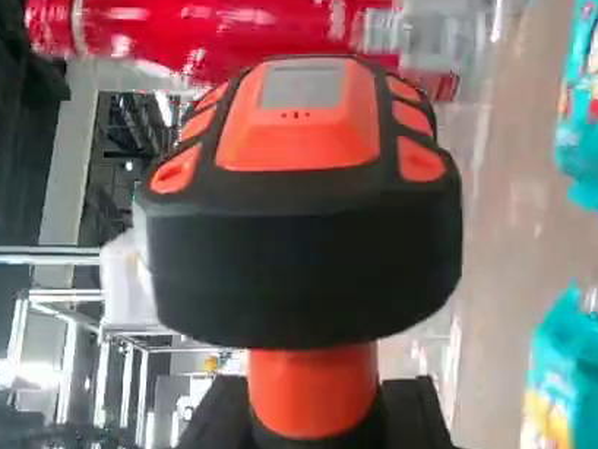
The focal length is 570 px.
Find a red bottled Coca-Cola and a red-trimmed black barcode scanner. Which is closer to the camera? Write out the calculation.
Red bottled Coca-Cola: at (205, 28), depth ≈ 23.1 cm
Red-trimmed black barcode scanner: at (296, 221), depth ≈ 8.1 cm
Depths: 8.1 < 23.1
Closer: red-trimmed black barcode scanner
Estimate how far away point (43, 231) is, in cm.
521.9
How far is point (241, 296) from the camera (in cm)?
8.4
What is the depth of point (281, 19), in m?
0.230
